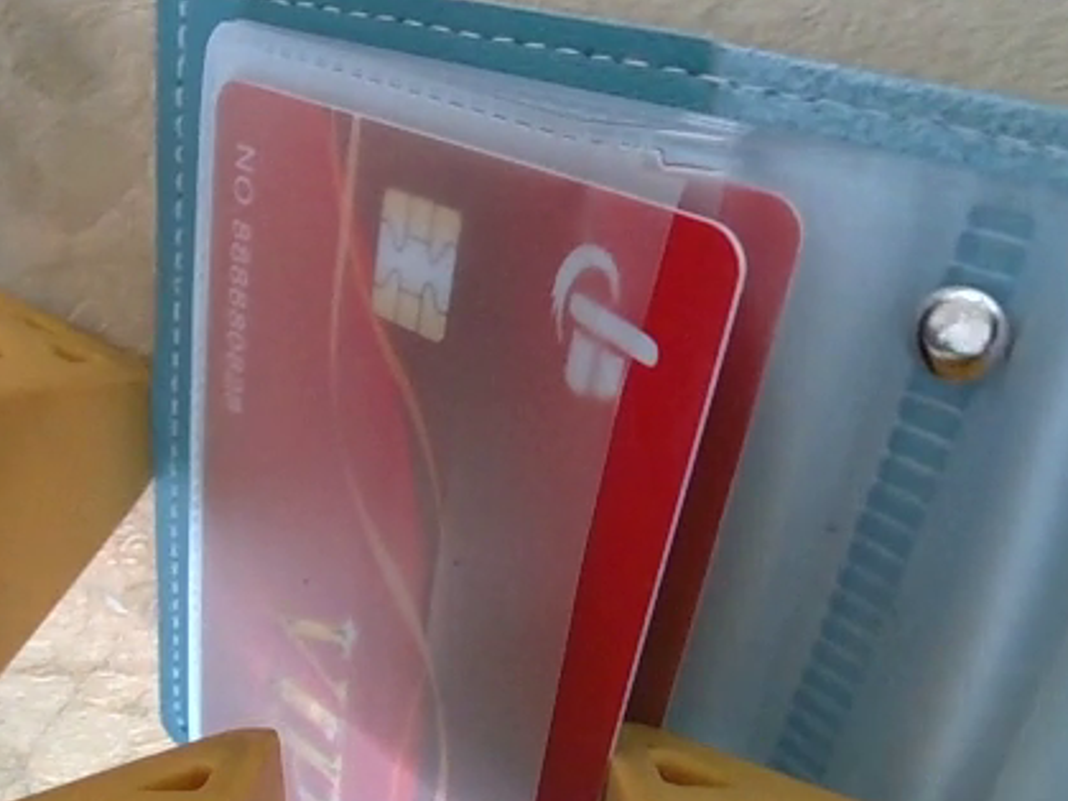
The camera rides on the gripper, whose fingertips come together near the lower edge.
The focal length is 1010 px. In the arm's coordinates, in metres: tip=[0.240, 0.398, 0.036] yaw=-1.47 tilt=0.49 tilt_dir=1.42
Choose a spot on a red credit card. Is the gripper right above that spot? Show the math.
Red credit card: pixel (386, 496)
Spot straight below the gripper: (438, 766)
Error right in the picture: about -0.006 m
Error up in the picture: about 0.026 m
Picture right, in the arm's axes = (cos(yaw), sin(yaw)) = (cos(-1.47), sin(-1.47)) = (0.101, -0.995)
Picture up, in the arm's axes = (-sin(yaw), cos(yaw)) = (0.995, 0.101)
Move = error right * picture right + error up * picture up = -0.006 * (0.101, -0.995) + 0.026 * (0.995, 0.101) = (0.025, 0.009) m
Target = tip + move = (0.240, 0.398) + (0.025, 0.009) = (0.265, 0.407) m
Distance to move = sqrt(0.025^2 + 0.009^2) = 0.027 m
Lined up (within 0.02 m)? 0.027 >= 0.02, so no
